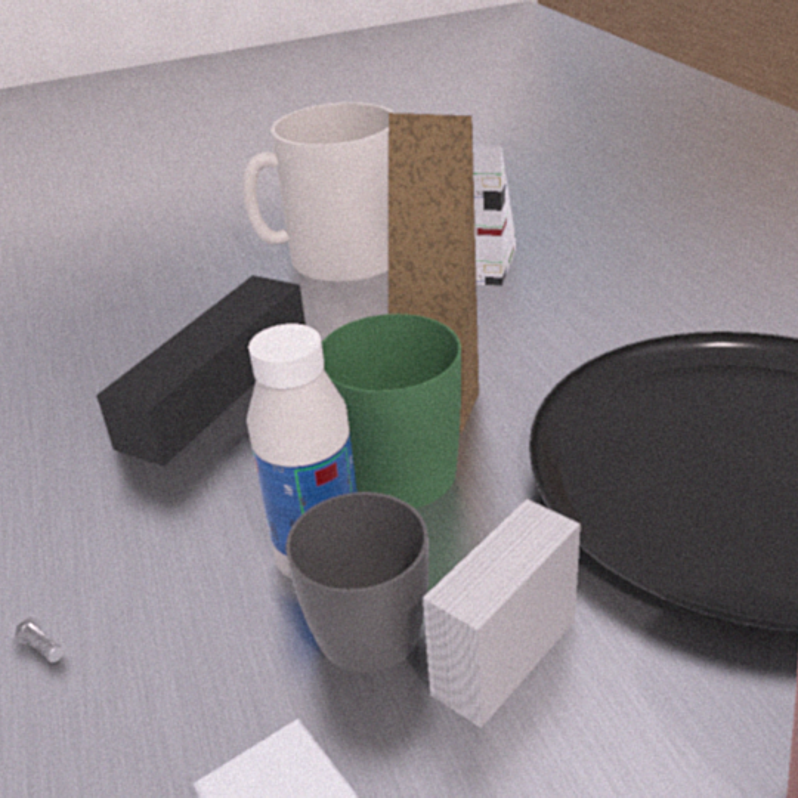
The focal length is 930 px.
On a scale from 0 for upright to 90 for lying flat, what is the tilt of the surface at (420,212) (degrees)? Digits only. 13
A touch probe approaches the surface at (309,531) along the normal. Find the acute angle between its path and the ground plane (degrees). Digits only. 2
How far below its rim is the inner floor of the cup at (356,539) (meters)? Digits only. 0.054
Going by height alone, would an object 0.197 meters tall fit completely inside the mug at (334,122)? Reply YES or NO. NO.
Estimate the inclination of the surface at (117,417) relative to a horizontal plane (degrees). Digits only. 90
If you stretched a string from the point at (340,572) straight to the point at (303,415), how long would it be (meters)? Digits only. 0.080
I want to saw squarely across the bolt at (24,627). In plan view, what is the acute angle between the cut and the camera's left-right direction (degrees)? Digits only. 48
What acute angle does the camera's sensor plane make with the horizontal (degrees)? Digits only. 55
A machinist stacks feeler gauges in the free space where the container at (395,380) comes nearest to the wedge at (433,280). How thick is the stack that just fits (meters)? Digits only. 0.011
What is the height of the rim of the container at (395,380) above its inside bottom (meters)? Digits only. 0.071
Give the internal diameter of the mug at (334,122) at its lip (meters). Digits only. 0.085
